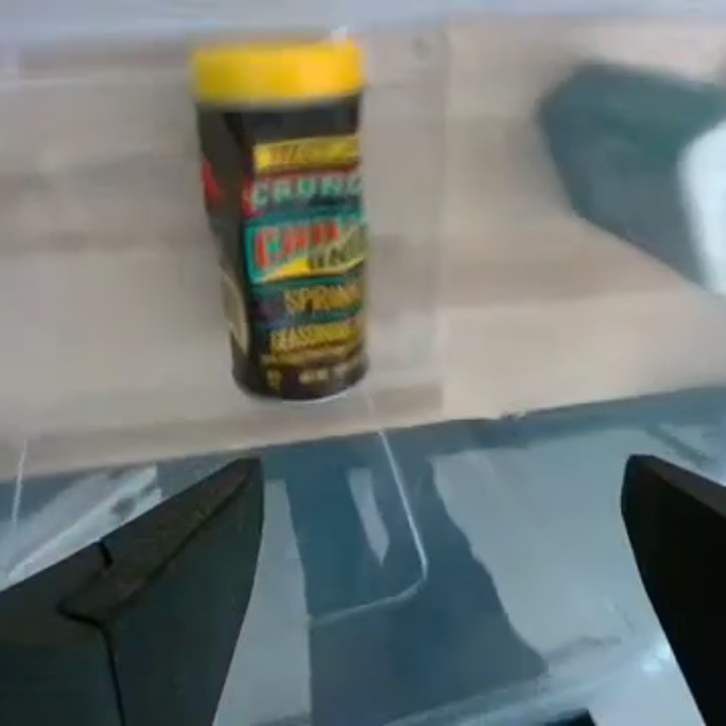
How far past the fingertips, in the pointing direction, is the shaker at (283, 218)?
3.7 in

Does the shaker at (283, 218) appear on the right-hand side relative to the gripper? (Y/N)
N

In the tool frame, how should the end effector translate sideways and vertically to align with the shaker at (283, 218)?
left 1.6 in / up 1.3 in

